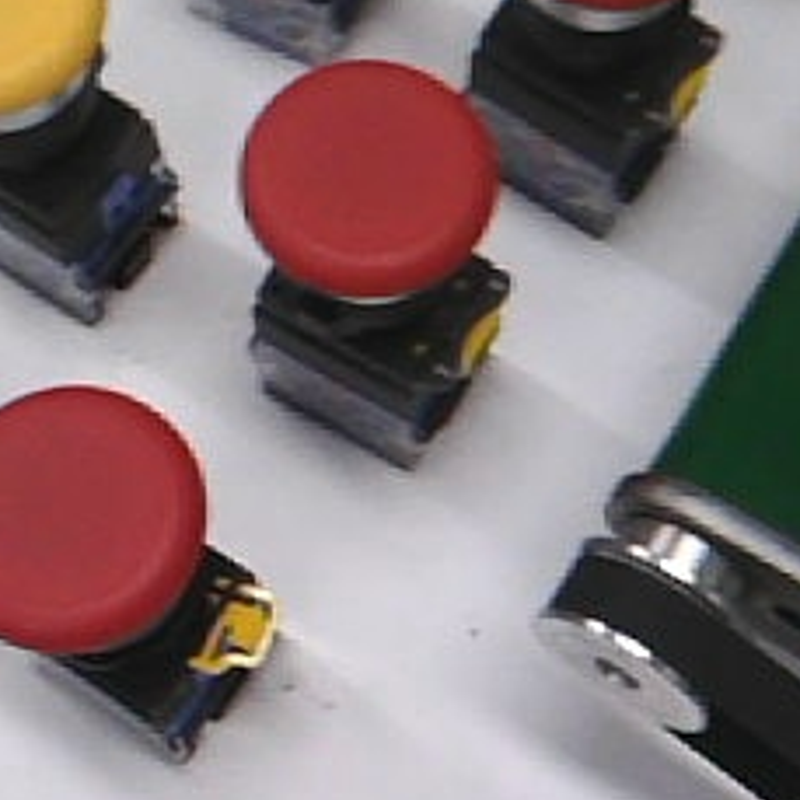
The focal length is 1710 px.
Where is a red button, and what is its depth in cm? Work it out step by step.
Pixel: (368, 162)
Edge pixels: (242, 179), (497, 179)
Span in the image = 497 - 242 = 255 px
True span ≈ 3.7 cm
Depth = focal length * true span / span in the image = 1710 * 3.7 / 255 = 24.8 cm
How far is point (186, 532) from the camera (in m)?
0.233
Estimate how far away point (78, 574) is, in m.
0.231
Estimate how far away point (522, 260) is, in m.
0.328
